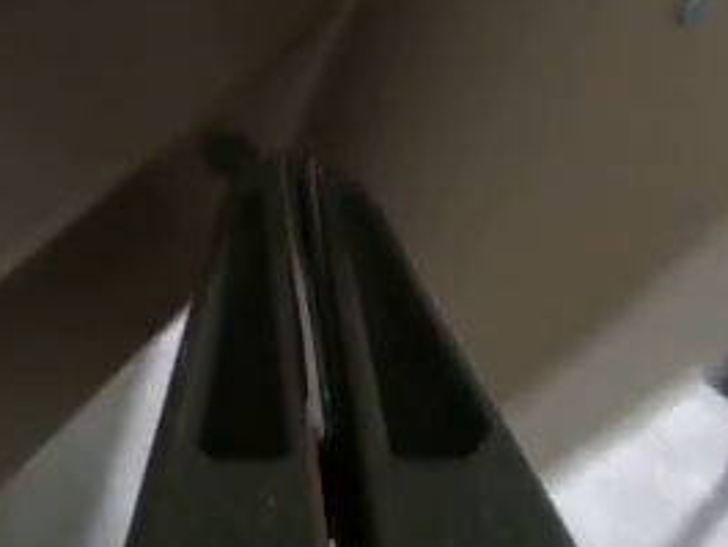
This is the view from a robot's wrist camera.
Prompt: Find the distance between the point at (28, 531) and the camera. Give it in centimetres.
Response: 67.5 cm

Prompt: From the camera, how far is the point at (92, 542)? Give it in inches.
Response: 27.8 in

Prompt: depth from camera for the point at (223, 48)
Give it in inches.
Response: 19.5 in

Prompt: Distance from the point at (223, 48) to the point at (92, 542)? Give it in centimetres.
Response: 42.5 cm

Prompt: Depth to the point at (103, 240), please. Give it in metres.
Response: 0.712 m

